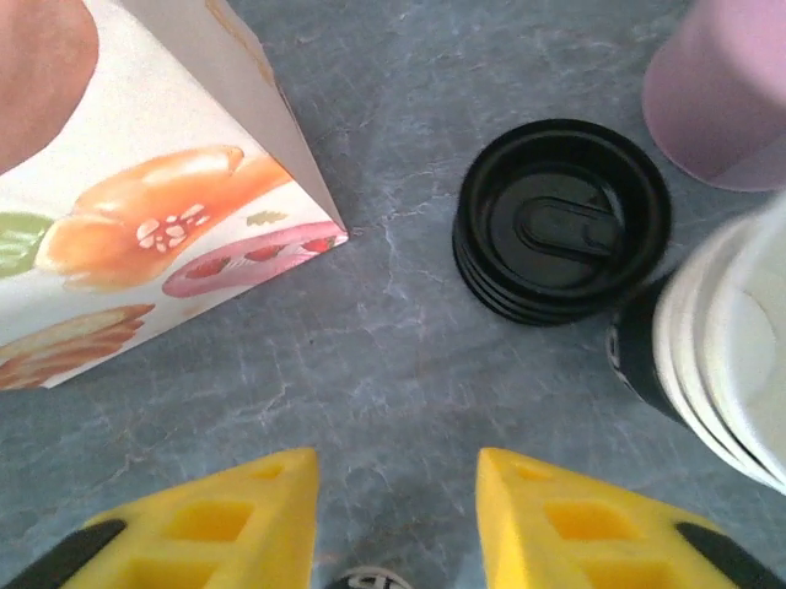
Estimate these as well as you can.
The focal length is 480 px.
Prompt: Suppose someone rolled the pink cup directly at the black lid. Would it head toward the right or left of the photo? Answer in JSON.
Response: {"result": "left"}

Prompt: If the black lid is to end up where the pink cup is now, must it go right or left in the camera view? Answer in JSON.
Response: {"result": "right"}

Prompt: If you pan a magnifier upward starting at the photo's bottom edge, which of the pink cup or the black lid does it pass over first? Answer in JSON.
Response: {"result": "the black lid"}

